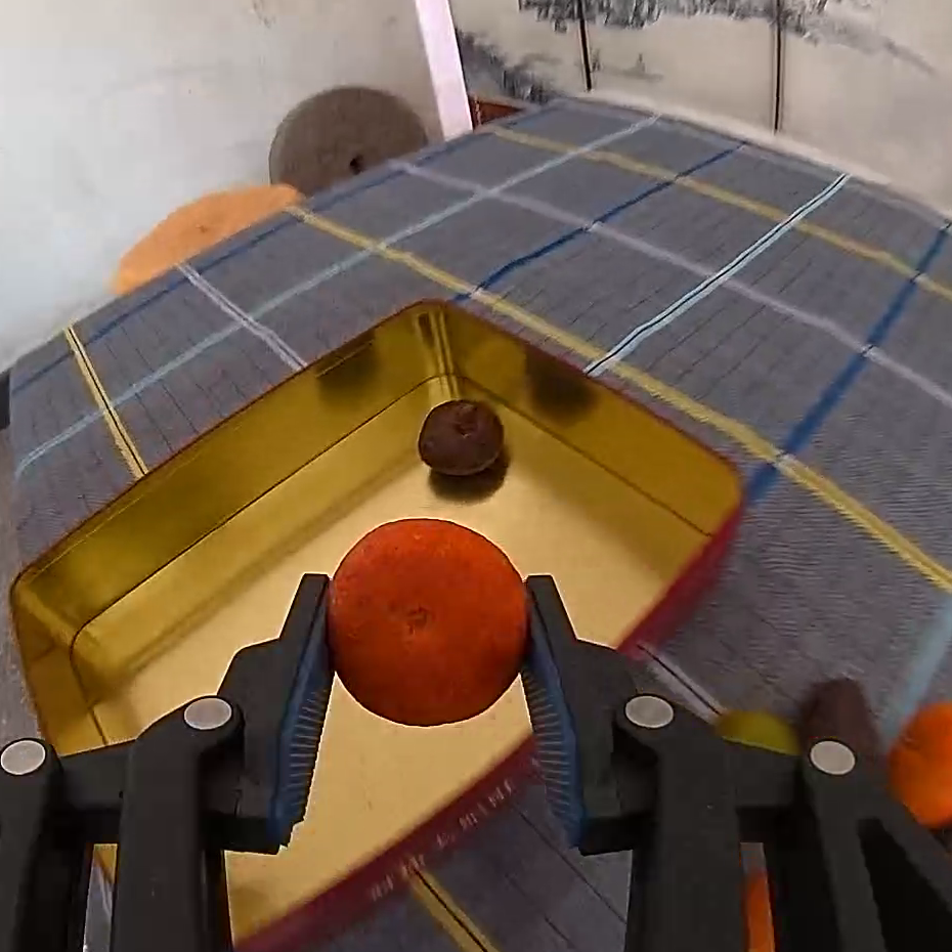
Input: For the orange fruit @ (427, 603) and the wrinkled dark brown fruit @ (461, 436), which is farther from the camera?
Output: wrinkled dark brown fruit
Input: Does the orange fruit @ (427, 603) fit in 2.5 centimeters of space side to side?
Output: no
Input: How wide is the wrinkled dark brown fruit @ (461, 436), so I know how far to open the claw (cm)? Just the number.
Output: 3.6
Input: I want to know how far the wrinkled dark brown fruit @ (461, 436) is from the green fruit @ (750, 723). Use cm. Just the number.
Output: 16.1
